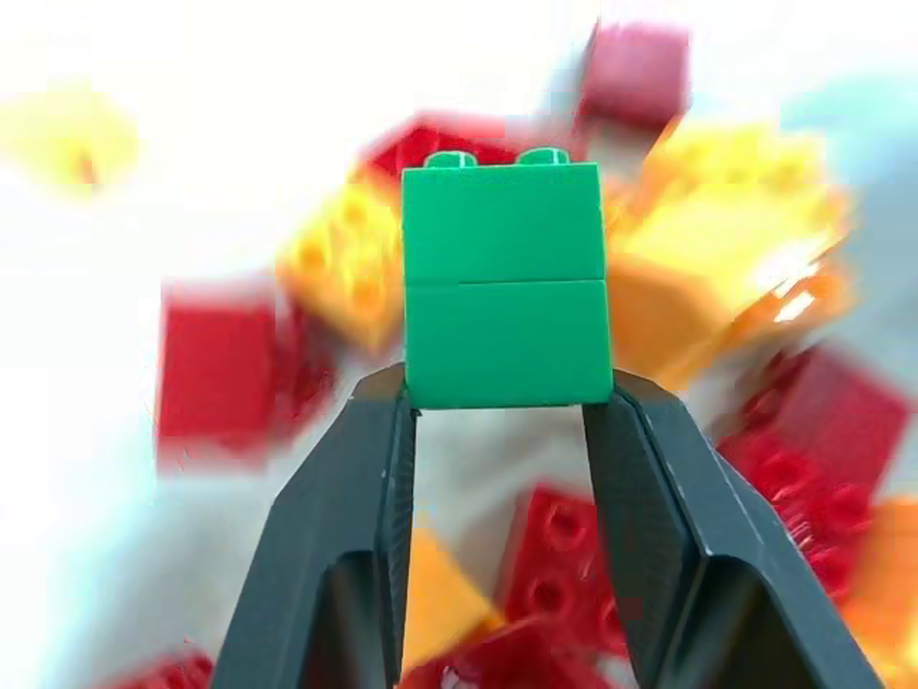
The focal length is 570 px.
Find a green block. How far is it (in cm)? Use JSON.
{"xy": [518, 343], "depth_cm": 8.5}
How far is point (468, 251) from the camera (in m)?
0.087
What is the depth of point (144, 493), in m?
0.139
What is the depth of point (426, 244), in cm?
8.8
